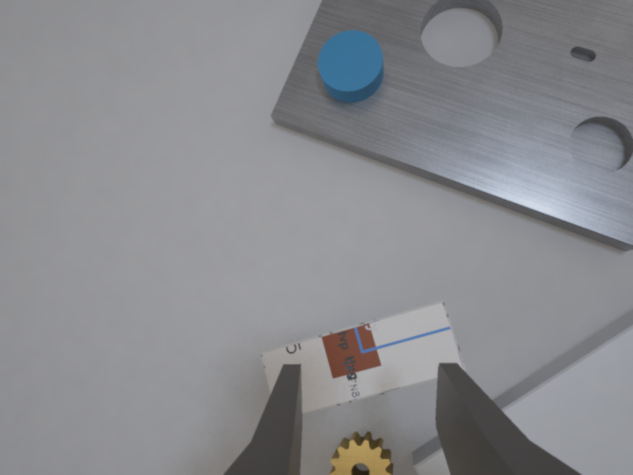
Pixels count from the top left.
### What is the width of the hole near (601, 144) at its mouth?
About 0.9 in.

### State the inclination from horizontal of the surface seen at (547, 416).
About 0°.

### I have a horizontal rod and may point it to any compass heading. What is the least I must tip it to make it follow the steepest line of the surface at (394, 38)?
About 0°.

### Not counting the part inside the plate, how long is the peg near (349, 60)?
About 0.5 in.

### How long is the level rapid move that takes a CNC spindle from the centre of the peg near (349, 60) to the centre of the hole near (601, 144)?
About 4.1 in.

